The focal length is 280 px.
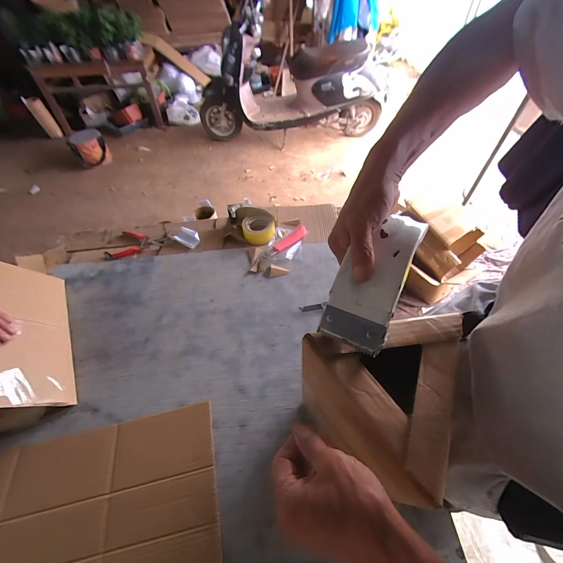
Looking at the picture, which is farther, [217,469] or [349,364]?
[217,469]

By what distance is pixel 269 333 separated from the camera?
0.711m

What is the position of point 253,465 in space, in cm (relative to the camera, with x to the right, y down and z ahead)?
(-5.3, 35.4, 54.7)

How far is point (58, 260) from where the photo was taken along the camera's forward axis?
186.7cm

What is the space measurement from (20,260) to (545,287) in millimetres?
2675

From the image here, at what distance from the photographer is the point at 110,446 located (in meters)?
0.570

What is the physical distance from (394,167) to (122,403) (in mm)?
684

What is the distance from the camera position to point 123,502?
510 mm

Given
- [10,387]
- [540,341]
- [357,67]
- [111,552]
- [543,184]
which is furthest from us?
[357,67]

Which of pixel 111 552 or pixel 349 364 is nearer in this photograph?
pixel 349 364

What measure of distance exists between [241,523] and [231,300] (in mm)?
464

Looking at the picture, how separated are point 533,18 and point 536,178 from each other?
949mm

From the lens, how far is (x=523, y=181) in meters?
0.987

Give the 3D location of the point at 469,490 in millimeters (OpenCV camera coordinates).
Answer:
(254, 283, 386)

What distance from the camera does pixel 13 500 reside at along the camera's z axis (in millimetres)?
526

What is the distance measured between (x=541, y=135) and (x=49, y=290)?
1599mm

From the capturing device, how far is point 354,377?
0.301m

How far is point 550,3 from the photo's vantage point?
257 mm

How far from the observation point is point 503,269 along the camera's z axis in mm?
1633

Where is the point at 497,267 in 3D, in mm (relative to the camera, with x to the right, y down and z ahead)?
(1257, -84, 1661)

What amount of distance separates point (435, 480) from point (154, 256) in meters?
0.859

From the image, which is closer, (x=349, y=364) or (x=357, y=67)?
(x=349, y=364)

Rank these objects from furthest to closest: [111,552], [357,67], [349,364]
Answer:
[357,67] > [111,552] > [349,364]
